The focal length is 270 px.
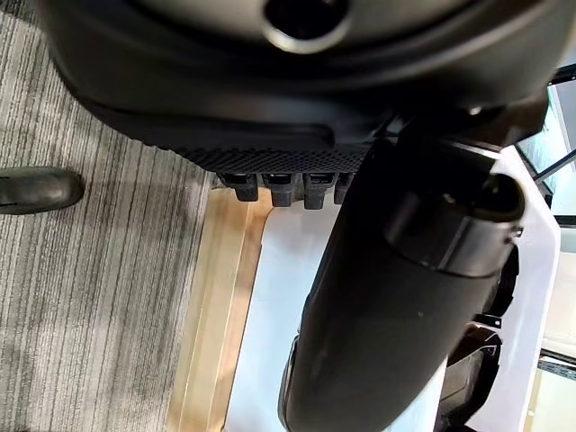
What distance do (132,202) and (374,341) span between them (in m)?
0.55

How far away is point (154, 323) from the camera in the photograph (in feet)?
1.78

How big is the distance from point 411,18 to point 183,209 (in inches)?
22.57

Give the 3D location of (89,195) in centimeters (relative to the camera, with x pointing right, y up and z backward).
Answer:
(-35.8, 5.2, -46.3)

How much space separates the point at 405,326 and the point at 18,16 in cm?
63.8

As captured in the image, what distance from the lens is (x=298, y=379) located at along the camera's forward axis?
92mm

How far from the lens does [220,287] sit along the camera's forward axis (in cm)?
47.6

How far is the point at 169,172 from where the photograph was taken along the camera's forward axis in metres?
0.53

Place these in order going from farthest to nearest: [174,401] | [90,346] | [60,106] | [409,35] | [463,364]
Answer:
[174,401] → [90,346] → [60,106] → [463,364] → [409,35]

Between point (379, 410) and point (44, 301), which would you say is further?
point (44, 301)

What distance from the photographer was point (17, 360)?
0.43m

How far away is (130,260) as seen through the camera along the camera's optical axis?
50.8 centimetres

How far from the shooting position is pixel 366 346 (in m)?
0.07

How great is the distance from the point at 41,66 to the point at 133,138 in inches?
21.35

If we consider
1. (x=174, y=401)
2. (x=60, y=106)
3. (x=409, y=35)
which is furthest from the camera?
(x=174, y=401)

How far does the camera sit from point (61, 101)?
429mm

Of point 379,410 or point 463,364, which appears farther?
point 463,364

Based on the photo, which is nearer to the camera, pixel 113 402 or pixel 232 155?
pixel 232 155

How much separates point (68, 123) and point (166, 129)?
529 millimetres

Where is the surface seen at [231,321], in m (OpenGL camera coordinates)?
(-0.114, -0.153, -0.443)

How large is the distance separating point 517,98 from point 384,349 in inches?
2.42

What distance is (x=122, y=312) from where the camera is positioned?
1.669 feet

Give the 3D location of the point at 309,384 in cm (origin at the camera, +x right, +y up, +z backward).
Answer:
(0.2, -5.0, -8.7)
